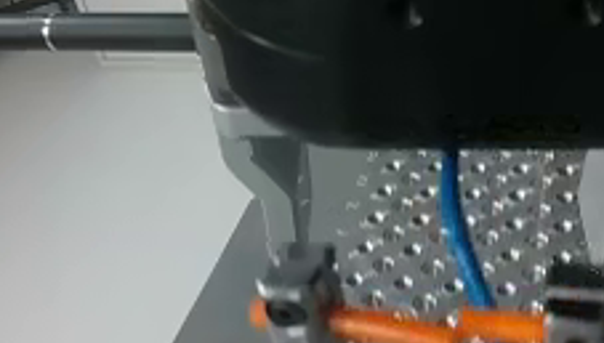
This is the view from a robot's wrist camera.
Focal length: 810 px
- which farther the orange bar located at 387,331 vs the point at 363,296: the point at 363,296
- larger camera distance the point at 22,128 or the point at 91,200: the point at 22,128
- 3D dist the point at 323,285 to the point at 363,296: 23.6cm
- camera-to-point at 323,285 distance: 8.0cm
